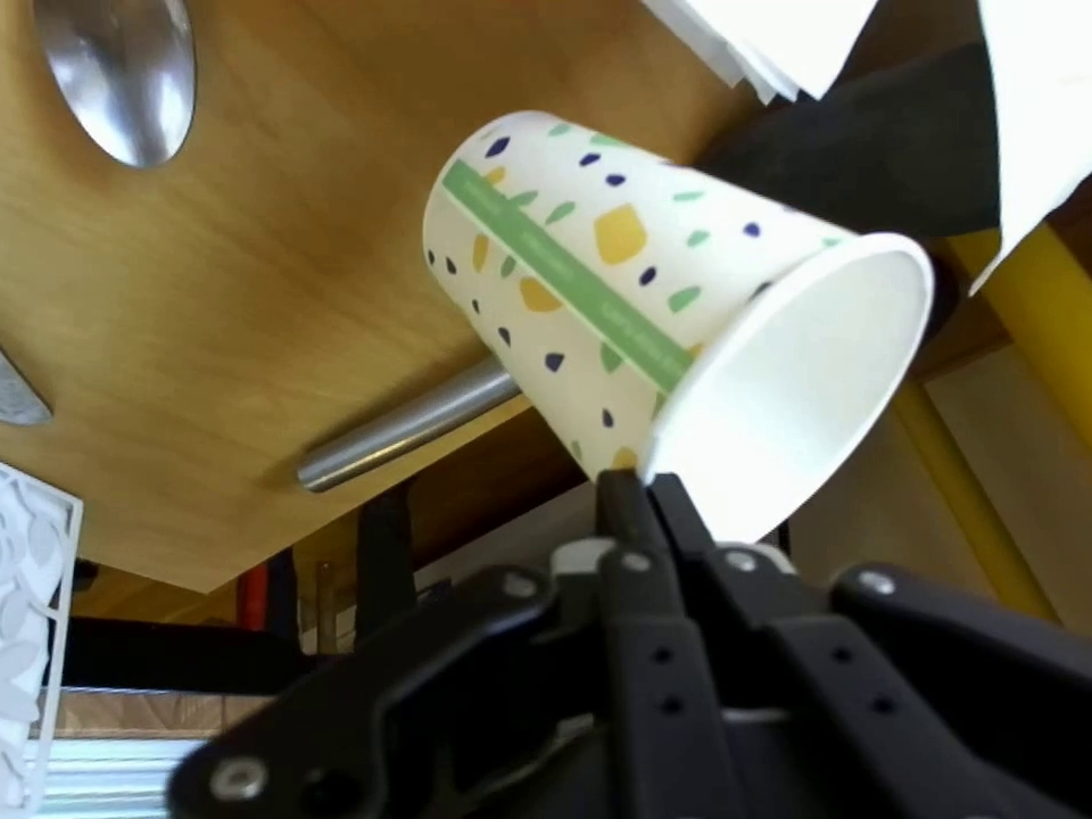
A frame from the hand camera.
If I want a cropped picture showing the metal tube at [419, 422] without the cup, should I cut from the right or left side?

right

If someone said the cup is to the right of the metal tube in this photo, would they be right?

yes

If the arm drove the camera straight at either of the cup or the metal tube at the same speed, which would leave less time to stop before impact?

the cup

